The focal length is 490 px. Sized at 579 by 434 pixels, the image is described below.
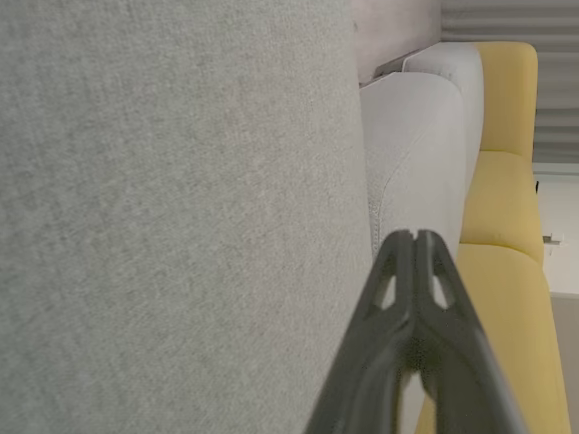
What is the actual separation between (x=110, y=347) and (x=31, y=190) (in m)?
0.05

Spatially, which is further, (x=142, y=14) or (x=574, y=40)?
(x=574, y=40)

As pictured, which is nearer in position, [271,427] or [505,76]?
[271,427]

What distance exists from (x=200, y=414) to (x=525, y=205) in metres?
2.00

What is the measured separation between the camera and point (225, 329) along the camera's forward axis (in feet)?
0.69

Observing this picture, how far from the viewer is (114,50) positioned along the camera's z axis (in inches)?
6.12

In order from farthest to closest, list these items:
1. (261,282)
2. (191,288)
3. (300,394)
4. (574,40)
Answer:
(574,40)
(300,394)
(261,282)
(191,288)

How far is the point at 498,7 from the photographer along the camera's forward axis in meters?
3.12

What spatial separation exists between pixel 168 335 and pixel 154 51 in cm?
9.5

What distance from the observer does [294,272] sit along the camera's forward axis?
0.27 m

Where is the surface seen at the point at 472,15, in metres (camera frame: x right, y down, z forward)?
(1.261, -1.425, 3.204)

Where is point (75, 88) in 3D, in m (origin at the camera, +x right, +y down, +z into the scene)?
(-0.055, -0.034, 0.145)

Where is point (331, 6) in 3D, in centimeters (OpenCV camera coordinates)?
(2.7, -13.7, 31.7)

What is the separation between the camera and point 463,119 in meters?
1.45

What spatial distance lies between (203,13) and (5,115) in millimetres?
87

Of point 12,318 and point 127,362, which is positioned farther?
point 127,362

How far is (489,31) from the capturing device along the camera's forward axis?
3.20 meters

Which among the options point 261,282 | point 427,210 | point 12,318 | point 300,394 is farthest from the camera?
point 427,210

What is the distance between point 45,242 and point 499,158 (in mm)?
2655

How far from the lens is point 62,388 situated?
0.15 metres

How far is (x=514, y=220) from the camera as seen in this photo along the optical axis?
177.9cm

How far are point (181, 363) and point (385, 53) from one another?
190.6cm

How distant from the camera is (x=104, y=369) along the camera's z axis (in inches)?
6.25
